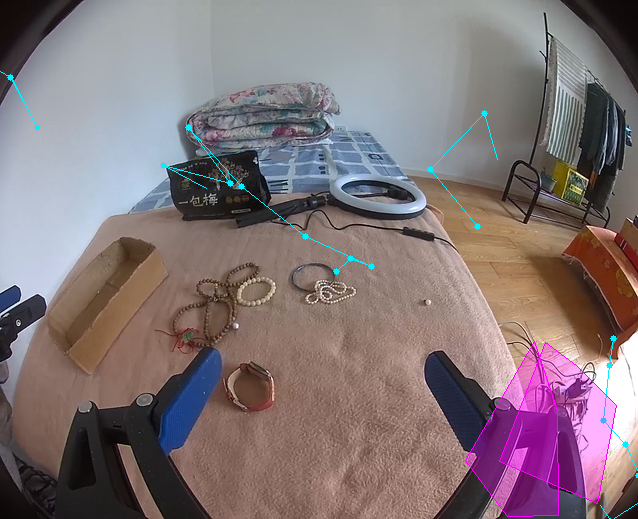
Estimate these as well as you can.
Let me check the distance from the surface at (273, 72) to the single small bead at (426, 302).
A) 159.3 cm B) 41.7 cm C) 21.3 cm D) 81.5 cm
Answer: A
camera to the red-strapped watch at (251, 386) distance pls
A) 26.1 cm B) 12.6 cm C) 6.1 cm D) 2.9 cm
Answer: A
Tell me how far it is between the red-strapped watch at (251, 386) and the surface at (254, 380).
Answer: 0.9 cm
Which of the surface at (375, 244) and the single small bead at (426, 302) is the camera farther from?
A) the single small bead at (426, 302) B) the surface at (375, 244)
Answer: B
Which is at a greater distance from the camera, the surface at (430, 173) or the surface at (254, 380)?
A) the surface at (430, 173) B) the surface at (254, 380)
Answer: A
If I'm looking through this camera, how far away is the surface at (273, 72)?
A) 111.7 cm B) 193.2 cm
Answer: A
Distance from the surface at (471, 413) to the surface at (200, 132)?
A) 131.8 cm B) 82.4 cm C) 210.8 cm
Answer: A
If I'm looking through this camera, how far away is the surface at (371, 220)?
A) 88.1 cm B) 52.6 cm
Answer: B
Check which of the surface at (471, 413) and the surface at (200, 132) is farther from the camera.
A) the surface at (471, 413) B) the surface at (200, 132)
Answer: B
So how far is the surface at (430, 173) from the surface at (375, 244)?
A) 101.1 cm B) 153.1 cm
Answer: B
